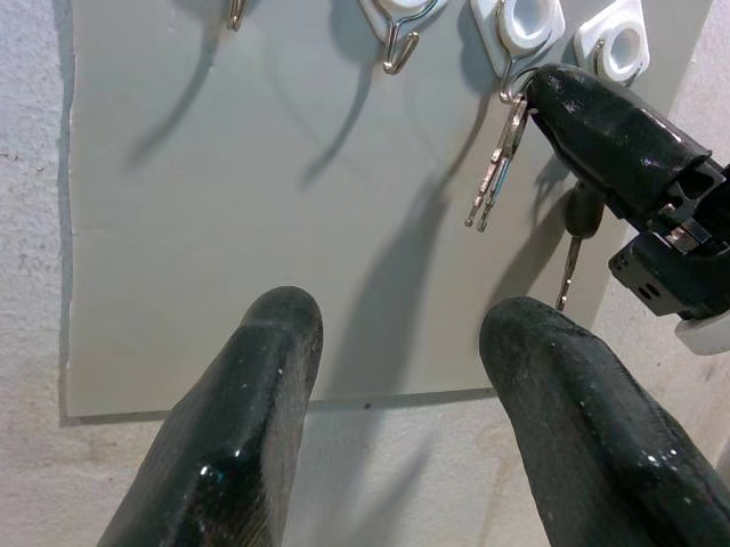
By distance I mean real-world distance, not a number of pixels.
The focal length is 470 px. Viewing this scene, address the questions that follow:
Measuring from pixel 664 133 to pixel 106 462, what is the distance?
0.841ft

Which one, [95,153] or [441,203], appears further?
[441,203]

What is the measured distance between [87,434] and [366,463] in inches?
5.70

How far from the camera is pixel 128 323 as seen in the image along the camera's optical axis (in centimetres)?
18.5

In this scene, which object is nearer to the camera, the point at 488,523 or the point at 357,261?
the point at 357,261

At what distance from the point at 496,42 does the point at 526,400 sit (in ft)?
0.580

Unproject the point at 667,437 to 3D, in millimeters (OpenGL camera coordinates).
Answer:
(38, -21, -59)

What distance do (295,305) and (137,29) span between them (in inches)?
4.89

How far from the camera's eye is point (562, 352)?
0.072m

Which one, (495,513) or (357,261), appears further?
(495,513)

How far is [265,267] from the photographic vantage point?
199 mm

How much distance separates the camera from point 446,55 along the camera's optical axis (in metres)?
0.200

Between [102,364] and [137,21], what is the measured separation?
0.424ft

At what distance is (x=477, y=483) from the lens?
1.040 feet

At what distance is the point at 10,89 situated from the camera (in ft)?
0.483

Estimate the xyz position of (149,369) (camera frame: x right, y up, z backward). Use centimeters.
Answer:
(-9.3, -4.1, -19.5)

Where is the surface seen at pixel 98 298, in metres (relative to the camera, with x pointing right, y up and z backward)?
(-0.104, -0.010, -0.177)

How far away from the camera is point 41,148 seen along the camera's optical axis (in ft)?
0.509

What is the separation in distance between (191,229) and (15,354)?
0.079m

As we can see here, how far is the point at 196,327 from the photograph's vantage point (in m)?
0.196

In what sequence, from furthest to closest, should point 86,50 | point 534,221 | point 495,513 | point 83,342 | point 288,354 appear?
point 495,513 → point 534,221 → point 83,342 → point 86,50 → point 288,354

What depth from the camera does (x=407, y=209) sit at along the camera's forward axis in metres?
0.218

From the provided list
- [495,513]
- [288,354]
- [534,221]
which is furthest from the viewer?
[495,513]
